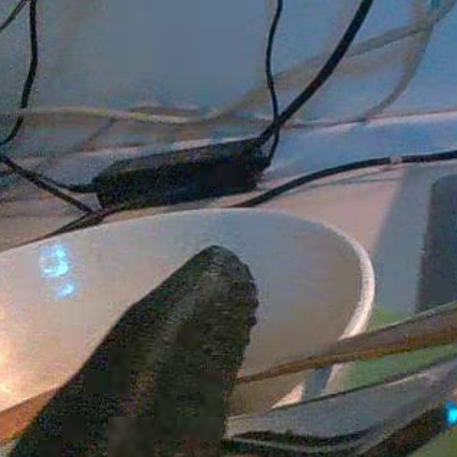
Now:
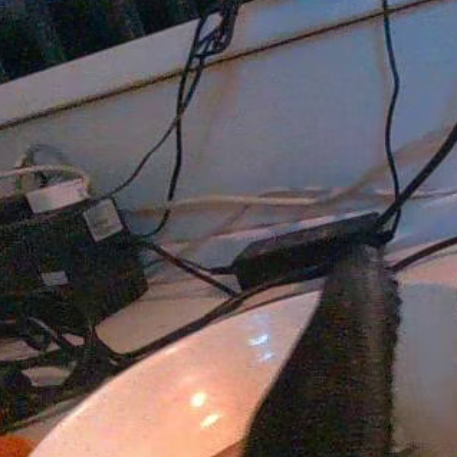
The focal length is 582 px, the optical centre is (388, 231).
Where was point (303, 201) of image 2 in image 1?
[178, 120]
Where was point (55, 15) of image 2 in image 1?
out of view
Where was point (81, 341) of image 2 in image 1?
out of view
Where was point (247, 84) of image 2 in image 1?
out of view
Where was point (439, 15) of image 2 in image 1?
out of view
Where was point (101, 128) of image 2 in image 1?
out of view
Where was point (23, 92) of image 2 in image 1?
out of view
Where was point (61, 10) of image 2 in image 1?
out of view
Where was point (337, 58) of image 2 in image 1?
out of view
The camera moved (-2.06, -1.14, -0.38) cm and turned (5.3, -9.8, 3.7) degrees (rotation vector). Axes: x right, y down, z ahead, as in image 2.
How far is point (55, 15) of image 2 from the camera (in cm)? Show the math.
In image 1: out of view, so can't triangulate
Depth: about 58.1 cm
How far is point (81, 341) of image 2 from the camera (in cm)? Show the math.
In image 1: out of view, so can't triangulate
Depth: about 48.2 cm
